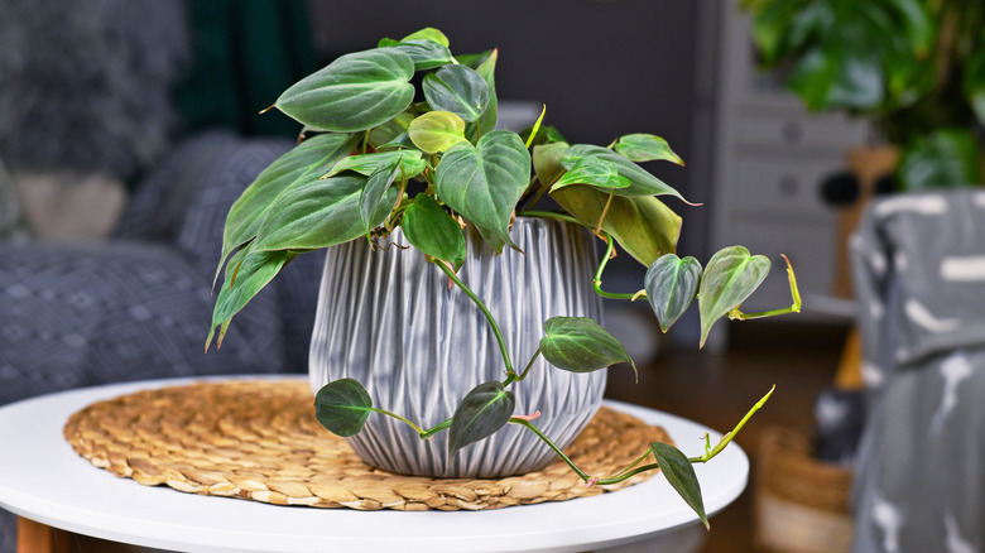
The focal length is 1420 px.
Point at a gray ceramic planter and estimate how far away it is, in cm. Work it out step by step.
Position in the image: (456, 345)
Endpoints: (312, 360), (600, 320)
Apparent span = √((600 - 312)² + (360 - 320)²) = 291 px
True span ≈ 16.9 cm
Depth = focal length × true span / apparent span = 1420 × 16.9 / 291 = 82.5 cm
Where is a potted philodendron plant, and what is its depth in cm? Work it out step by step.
Position in the image: (464, 267)
Endpoints: (277, 105), (731, 433)
Apparent span = √((731 - 277)² + (433 - 105)²) = 560 px
True span ≈ 32.2 cm
Depth = focal length × true span / apparent span = 1420 × 32.2 / 560 = 81.7 cm
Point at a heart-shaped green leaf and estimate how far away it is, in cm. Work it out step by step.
Position in the image: (277, 183)
Endpoints: (216, 269), (349, 134)
Apparent span = √((349 - 216)² + (269 - 134)²) = 190 px
True span ≈ 11.2 cm
Depth = focal length × true span / apparent span = 1420 × 11.2 / 190 = 83.7 cm
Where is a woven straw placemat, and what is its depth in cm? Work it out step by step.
Position in the image: (312, 456)
Endpoints: (65, 431), (645, 476)
Apparent span = √((645 - 65)² + (476 - 431)²) = 582 px
True span ≈ 36.8 cm
Depth = focal length × true span / apparent span = 1420 × 36.8 / 582 = 89.8 cm
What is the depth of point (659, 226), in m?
0.845
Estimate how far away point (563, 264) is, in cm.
85.2
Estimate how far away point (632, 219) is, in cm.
84.2
